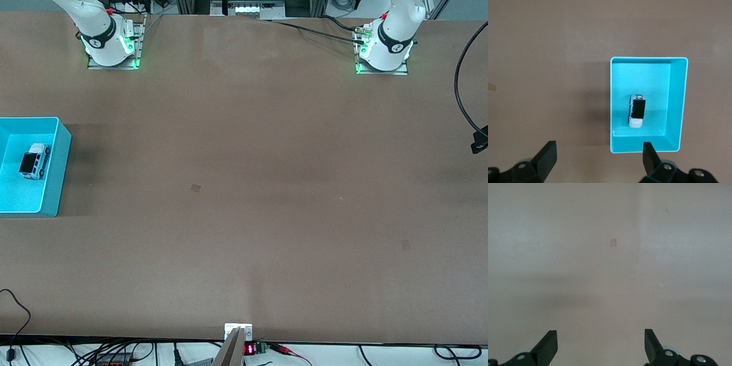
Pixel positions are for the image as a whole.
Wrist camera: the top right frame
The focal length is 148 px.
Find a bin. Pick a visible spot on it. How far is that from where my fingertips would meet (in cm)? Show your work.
Where the fingertips would meet: at (601, 145), depth ~ 16.4 cm
Bin: at (677, 99), depth ~ 50.8 cm
Ahead = object depth - fingertip depth = 50.8 - 16.4 = 34.4 cm
Right of the fingertips ~ 24.1 cm
Down from the fingertips ~ -3.4 cm
Distance = sqrt(ahead**2 + right**2 + down**2) = sqrt(34.4**2 + 24.1**2 + (-3.4)**2) = 42.1 cm
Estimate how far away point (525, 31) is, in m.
0.514
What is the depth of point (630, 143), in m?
0.546
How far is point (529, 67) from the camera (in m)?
0.535
